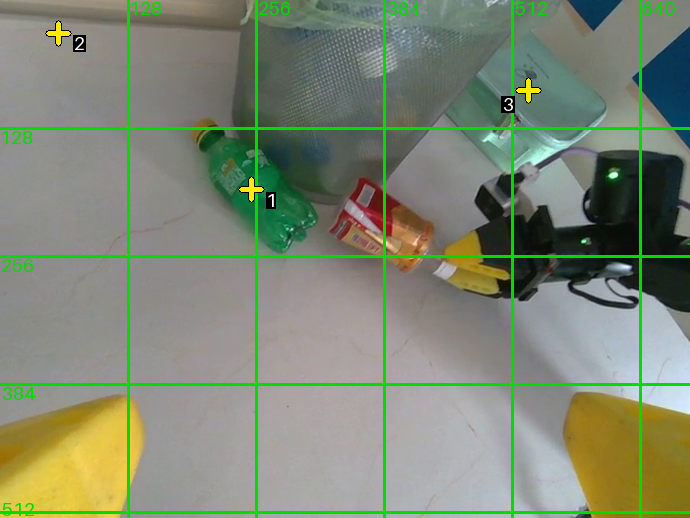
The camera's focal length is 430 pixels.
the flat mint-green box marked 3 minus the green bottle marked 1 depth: 8.4 inches
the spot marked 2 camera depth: 18.8 inches
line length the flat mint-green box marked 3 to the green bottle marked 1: 18.0 inches
